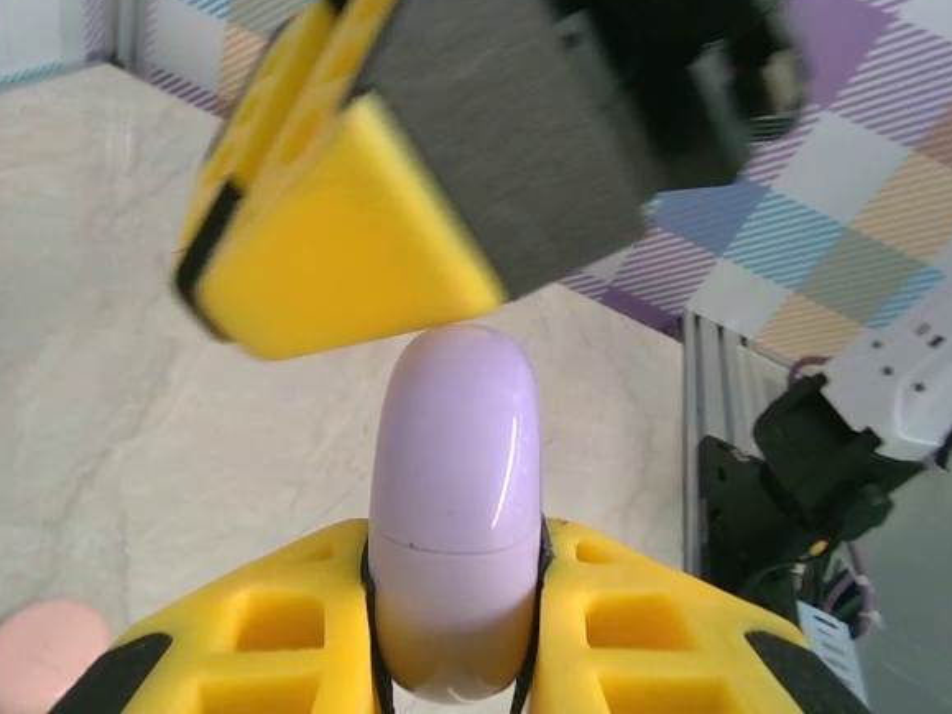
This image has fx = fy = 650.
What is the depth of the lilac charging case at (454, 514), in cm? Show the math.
Real span ≈ 1.9 cm
Endpoints: (370, 514), (540, 514)
Span in the image = 540 - 370 = 170 px
Distance = focal length × real span / span in the image = 650 × 1.9 / 170 = 7.3 cm
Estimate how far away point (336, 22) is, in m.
0.117
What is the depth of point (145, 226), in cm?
53.1
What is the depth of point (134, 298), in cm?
46.7
